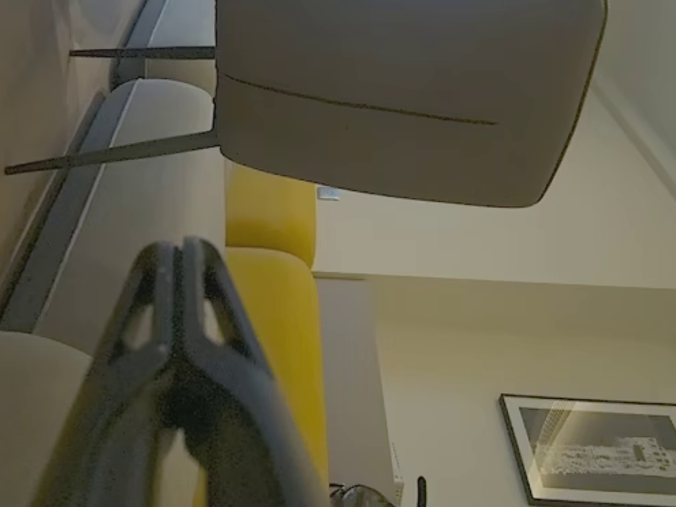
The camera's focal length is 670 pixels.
depth of the spot at pixel (146,79) = 1.79 m
depth of the spot at pixel (165,10) = 2.13 m
deeper of the spot at pixel (609,375) and the spot at pixel (510,153) = The spot at pixel (609,375)
